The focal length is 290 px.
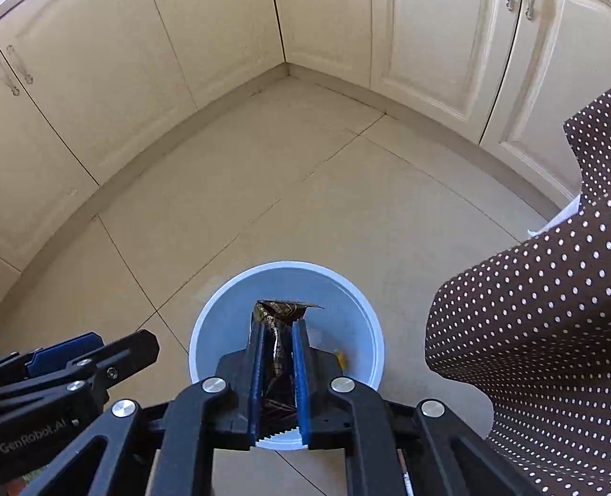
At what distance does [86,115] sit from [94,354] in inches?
32.63

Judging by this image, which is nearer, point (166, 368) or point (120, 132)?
point (166, 368)

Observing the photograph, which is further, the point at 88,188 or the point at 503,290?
the point at 88,188

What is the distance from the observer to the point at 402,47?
26.27 inches

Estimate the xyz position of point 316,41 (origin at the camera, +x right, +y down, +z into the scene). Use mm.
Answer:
(58, -734, 853)

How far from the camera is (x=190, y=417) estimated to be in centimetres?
6.0

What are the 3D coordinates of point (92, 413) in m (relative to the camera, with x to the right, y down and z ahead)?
(-0.068, 0.055, 0.065)

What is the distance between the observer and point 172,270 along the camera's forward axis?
0.694m

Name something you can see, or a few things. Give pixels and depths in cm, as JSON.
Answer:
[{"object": "pale blue bin", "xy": [205, 324], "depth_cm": 36.3}]

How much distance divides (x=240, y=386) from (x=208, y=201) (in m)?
0.779

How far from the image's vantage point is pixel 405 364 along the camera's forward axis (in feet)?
1.807

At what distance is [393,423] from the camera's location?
66 mm

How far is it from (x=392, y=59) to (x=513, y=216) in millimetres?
586

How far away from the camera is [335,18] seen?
0.722 metres

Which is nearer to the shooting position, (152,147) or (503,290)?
(503,290)

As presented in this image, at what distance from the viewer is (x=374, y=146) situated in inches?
33.82

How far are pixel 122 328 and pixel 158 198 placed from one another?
41.4 cm

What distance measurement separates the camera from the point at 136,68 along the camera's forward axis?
62.3cm
